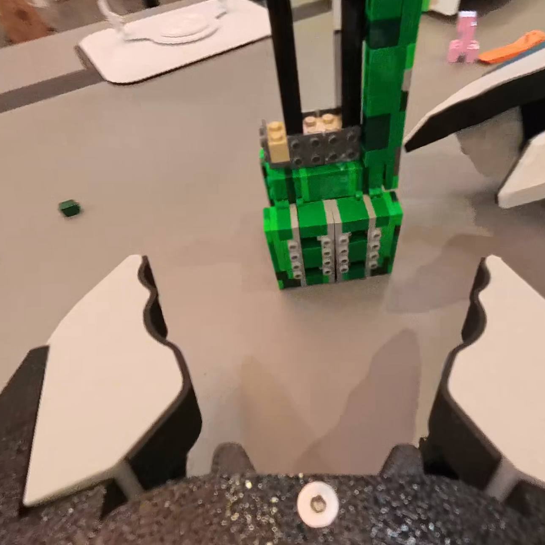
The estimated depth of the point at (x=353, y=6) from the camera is 4.2 inches.
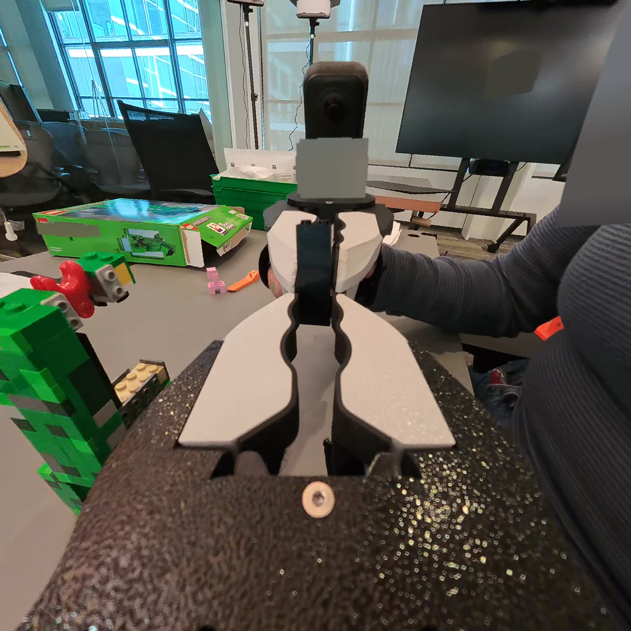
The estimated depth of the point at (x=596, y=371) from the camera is 7.6 inches.
